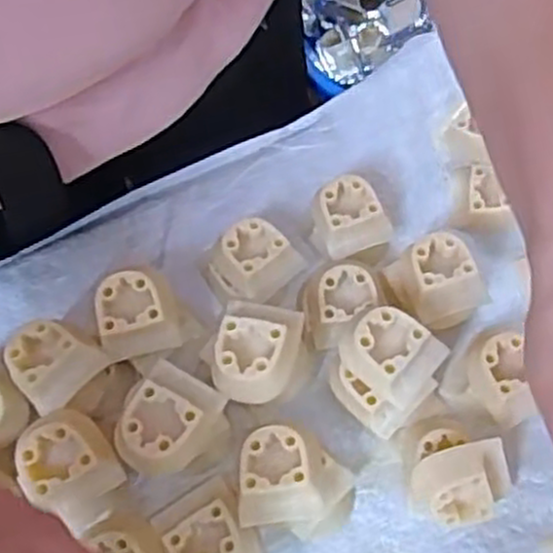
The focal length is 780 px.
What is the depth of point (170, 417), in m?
0.34
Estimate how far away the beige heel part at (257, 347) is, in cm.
37.0
